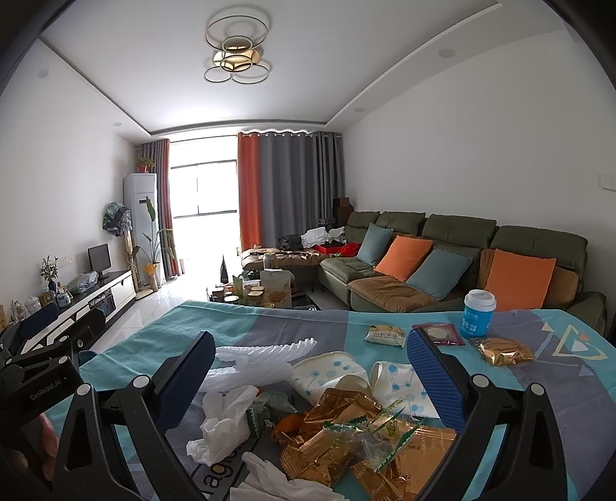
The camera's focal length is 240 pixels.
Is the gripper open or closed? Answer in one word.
Open
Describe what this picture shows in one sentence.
A gripper is held over a cloth-covered surface scattered with wrappers and crumpled tissues, in a living room with a sofa, cushions and a bright window.
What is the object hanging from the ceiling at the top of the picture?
It is a ceiling light with several round rings.
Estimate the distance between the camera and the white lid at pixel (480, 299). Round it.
approx. 31 centimeters
